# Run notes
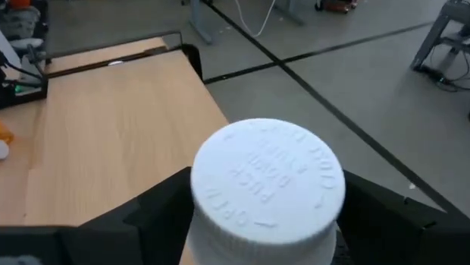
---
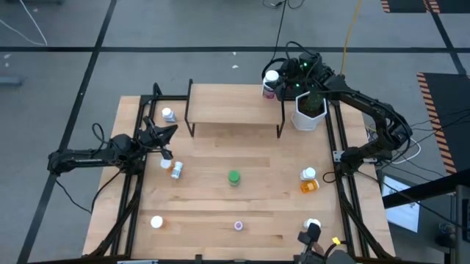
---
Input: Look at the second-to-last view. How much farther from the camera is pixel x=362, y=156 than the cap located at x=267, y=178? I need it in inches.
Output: 54.8 in
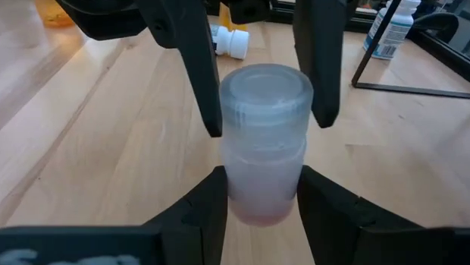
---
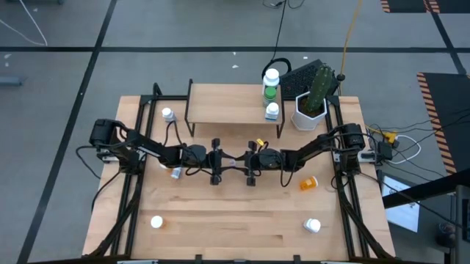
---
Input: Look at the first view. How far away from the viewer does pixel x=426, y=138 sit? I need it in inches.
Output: 61.5 in
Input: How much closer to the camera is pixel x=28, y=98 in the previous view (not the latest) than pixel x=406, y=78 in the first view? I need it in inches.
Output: 71.5 in
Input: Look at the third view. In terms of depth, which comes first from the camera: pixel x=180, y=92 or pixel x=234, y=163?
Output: pixel x=234, y=163
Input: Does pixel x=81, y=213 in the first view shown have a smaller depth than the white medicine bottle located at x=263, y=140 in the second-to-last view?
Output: no
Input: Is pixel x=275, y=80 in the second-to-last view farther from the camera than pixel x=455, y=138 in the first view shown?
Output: no
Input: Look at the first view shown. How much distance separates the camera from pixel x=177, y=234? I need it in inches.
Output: 3.3 in
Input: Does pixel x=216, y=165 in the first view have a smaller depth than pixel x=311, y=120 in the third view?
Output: yes
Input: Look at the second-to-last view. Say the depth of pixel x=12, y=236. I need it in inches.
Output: 1.4 in
